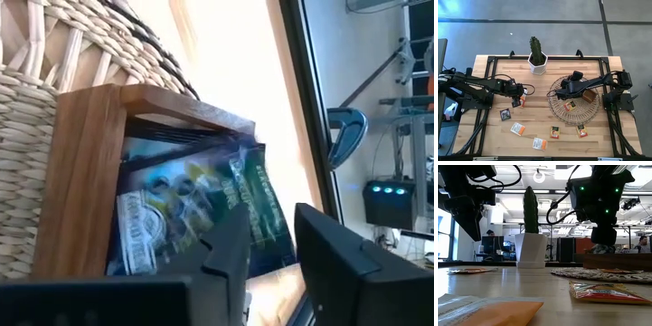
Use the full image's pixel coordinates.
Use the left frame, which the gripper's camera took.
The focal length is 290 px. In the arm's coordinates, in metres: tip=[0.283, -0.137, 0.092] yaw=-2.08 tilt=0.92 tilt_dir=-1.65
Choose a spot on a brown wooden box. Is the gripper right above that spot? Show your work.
Brown wooden box: pixel (80, 172)
Going straight down, the gripper lands at: (137, 191)
Gap right in the picture ≈ -0.045 m
Gap up in the picture ≈ 0.015 m
Picture right, in the arm's axes = (cos(yaw), sin(yaw)) = (cos(-2.08), sin(-2.08)) = (-0.487, -0.873)
Picture up, in the arm's axes = (-sin(yaw), cos(yaw)) = (0.873, -0.487)
Move = gap right × picture right + gap up × picture up = -0.045 × (-0.487, -0.873) + 0.015 × (0.873, -0.487) = (0.035, 0.032) m
Goal = tip + move = (0.283, -0.137) + (0.035, 0.032) = (0.318, -0.105) m
Length of the move = √(0.035² + 0.032²) = 0.047 m
Lined up (within 0.02 m)? 0.047 ≥ 0.02, so no
